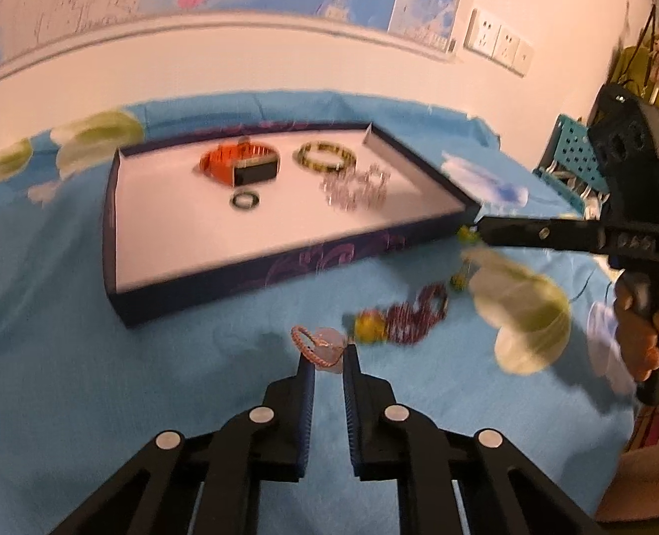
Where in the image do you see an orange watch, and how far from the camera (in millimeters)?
[236, 166], 236 millimeters

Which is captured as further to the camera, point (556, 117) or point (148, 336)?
point (556, 117)

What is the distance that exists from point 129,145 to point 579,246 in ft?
1.165

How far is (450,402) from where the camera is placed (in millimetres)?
151

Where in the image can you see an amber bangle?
[326,156]

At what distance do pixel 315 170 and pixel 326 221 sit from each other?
0.259 feet

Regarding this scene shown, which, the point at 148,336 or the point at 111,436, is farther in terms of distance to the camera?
the point at 148,336

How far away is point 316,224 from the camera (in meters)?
0.235

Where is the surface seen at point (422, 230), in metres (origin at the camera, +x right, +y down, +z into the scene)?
(0.072, -0.029, 0.229)

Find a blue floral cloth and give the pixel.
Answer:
[50,355]

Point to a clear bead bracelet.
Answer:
(358,191)

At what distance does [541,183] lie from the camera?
46.0cm

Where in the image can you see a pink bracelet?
(319,347)

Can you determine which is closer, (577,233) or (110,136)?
(577,233)

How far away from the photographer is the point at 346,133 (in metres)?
0.350

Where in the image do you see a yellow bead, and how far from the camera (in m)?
(368, 327), 0.170 m

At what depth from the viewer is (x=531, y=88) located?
56.3 centimetres

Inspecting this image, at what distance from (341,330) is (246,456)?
4.55 inches

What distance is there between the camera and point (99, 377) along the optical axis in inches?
4.66

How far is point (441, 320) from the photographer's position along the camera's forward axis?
19.3 cm

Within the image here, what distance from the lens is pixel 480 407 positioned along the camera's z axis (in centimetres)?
15.1

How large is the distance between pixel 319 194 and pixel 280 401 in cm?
20.7

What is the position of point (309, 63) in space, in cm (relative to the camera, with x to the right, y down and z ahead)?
(-2.7, -27.9, 35.1)
